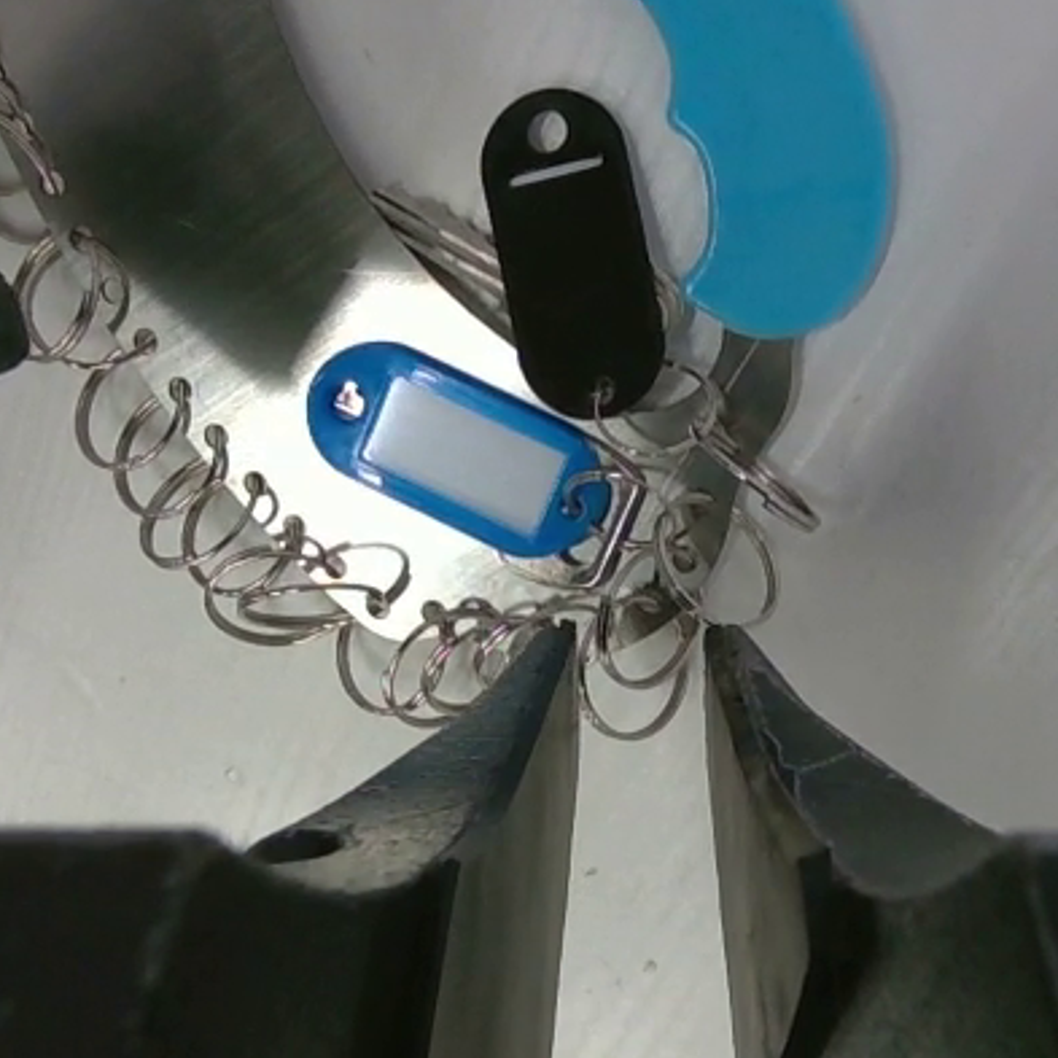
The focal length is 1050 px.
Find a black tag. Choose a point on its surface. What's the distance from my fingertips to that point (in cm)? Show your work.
Where the fingertips would meet: pixel (640, 644), depth ≈ 14.9 cm
Black tag: pixel (555, 160), depth ≈ 15.2 cm
Forward = object depth - fingertip depth = 15.2 - 14.9 = 0.3 cm
Right of the fingertips ≈ -1.2 cm
Down from the fingertips ≈ -7.0 cm
Distance = √(forward² + right² + down²) = √(0.3² + (-1.2)² + (-7.0)²) = 7.1 cm
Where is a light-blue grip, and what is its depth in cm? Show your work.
Location: (776, 98)
Opposite edges: (671, 110), (866, 56)
Span in pixels = √((866 - 671)² + (110 - 56)²) = 202 px
Real span ≈ 2.8 cm
Depth = focal length × real span / span in pixels = 1050 × 2.8 / 202 = 14.6 cm
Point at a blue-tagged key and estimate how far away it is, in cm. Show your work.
Location: (399, 421)
Opposite edges: (315, 380), (600, 519)
Span in pixels = √((600 - 315)² + (519 - 380)²) = 317 px
Real span ≈ 5.1 cm
Depth = focal length × real span / span in pixels = 1050 × 5.1 / 317 = 16.9 cm
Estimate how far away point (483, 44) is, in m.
0.154
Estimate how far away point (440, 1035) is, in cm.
6.0
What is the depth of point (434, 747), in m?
0.099
